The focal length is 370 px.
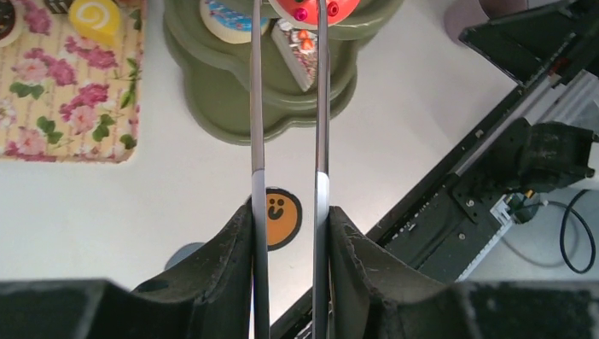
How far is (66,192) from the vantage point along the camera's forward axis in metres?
0.447

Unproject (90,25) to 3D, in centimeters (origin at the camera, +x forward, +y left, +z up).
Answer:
(43.7, 25.4, 17.4)

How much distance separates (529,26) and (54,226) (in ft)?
1.787

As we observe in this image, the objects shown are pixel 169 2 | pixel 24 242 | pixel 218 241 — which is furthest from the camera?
pixel 24 242

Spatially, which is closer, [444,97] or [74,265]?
[74,265]

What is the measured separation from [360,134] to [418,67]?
155 mm

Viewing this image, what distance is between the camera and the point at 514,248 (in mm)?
599

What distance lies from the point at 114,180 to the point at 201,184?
0.108 m

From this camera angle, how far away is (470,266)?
569 millimetres

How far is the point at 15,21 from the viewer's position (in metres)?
0.431

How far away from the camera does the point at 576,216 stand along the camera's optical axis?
0.635 meters

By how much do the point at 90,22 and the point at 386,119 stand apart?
420 millimetres

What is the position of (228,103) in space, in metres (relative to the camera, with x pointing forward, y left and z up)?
(0.502, 0.098, 0.090)

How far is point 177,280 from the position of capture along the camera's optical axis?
75mm

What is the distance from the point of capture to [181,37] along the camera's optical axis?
1.198ft

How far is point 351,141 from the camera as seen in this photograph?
548 millimetres

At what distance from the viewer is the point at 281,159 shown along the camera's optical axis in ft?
1.703

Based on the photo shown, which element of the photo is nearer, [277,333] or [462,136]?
[277,333]

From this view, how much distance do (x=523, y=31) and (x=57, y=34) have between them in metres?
0.522

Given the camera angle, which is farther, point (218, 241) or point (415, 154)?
point (415, 154)

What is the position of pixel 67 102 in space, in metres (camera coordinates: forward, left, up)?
(0.454, 0.291, 0.083)

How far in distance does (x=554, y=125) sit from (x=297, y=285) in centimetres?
40.0

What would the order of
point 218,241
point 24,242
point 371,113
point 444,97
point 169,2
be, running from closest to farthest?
point 218,241
point 169,2
point 24,242
point 371,113
point 444,97
